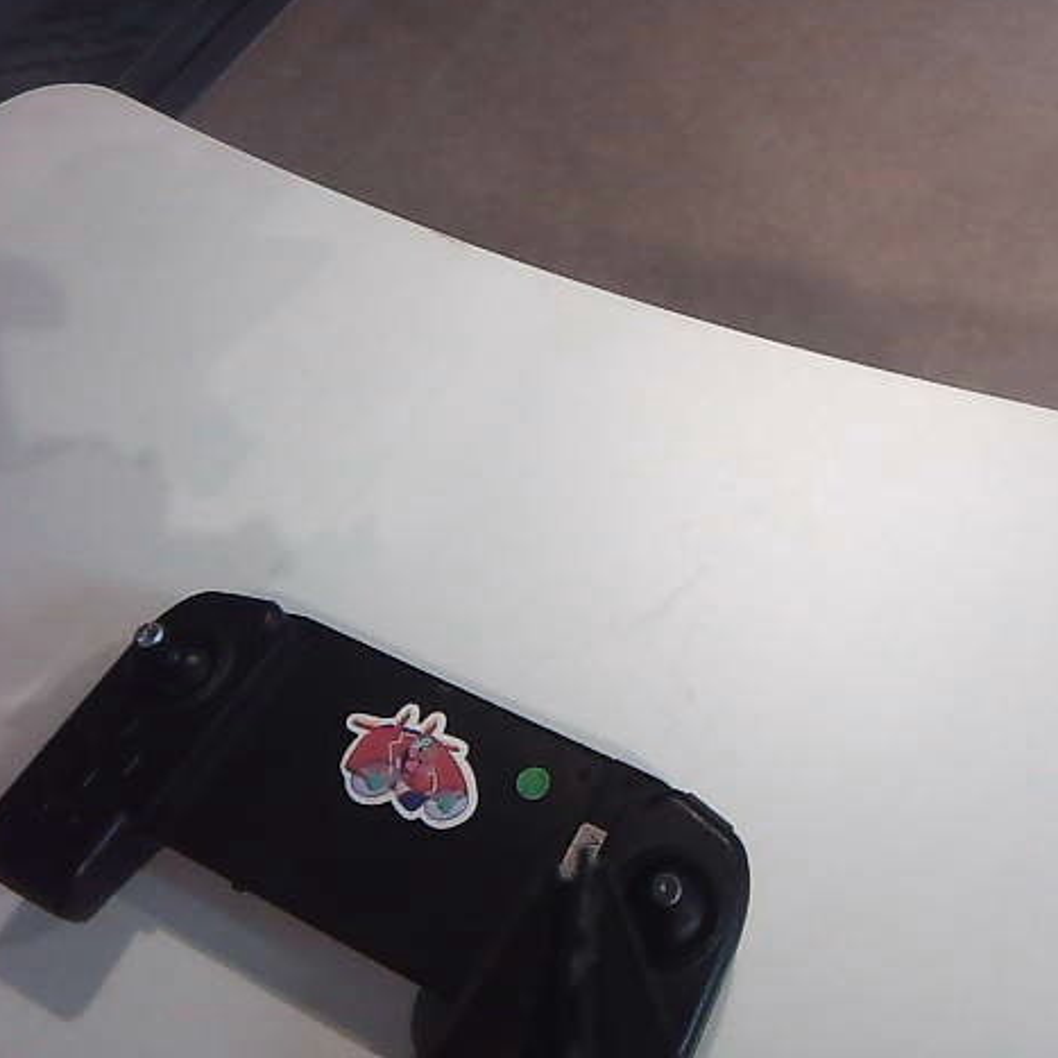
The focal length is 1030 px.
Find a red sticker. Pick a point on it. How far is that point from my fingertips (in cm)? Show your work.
Where the fingertips would meet: at (580, 912), depth ≈ 9.6 cm
Red sticker: at (408, 766), depth ≈ 30.7 cm
Forward = object depth - fingertip depth = 30.7 - 9.6 = 21.1 cm
Right of the fingertips ≈ -7.1 cm
Down from the fingertips ≈ 3.9 cm
Distance = sqrt(forward^2 + right^2 + down^2) = sqrt(21.1^2 + (-7.1)^2 + 3.9^2) = 22.6 cm
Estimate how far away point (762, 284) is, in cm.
117.5
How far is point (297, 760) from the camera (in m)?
0.310
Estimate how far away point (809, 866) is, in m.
0.315
